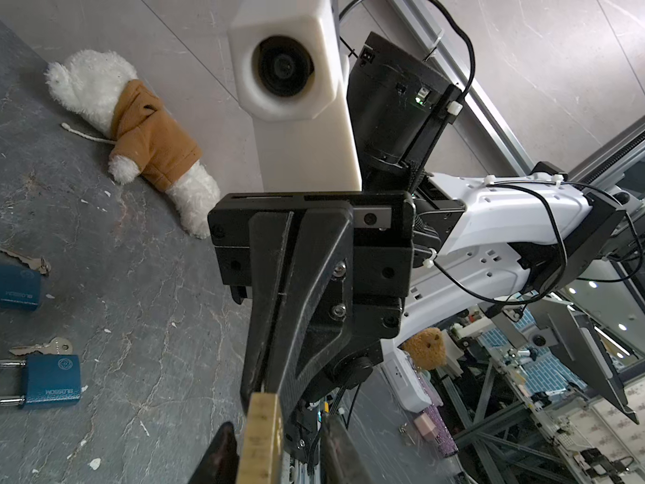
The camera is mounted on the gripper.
### Which side of centre, left or right, is the only one the lock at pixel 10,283 is absent from?
right

### Quick one, camera's view: which side of the lock is farther from the gripper, right or left?
left

### Which vertical edge of the picture, left or right, is nearest to the small key at pixel 60,345?
left

